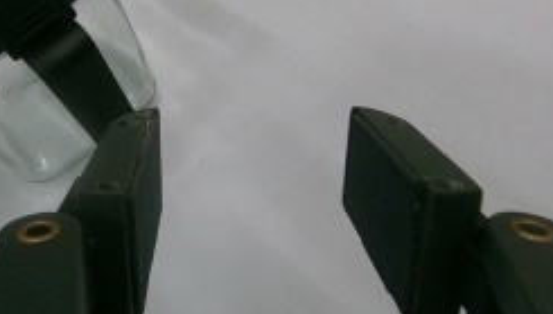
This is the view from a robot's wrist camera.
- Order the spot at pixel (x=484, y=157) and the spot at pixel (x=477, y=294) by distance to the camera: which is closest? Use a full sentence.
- Between the spot at pixel (x=484, y=157) and the spot at pixel (x=477, y=294), the one more in the foreground is the spot at pixel (x=477, y=294).
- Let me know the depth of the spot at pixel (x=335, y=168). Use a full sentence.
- The range from the camera to the spot at pixel (x=335, y=168) is 18.3cm.
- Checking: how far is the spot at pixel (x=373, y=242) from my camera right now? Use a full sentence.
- The spot at pixel (x=373, y=242) appears at a camera distance of 9.4cm.
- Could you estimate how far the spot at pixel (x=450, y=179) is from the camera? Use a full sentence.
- The distance between the lens and the spot at pixel (x=450, y=179) is 8.0cm.
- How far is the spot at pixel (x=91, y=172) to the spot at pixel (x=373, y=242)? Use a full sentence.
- The distance from the spot at pixel (x=91, y=172) to the spot at pixel (x=373, y=242) is 5.2cm.
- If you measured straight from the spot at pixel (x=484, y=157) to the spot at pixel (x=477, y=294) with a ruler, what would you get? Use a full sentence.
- The Euclidean distance from the spot at pixel (x=484, y=157) to the spot at pixel (x=477, y=294) measures 11.4cm.
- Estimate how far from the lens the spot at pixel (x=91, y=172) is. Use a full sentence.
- The distance from the camera to the spot at pixel (x=91, y=172) is 7.6cm.
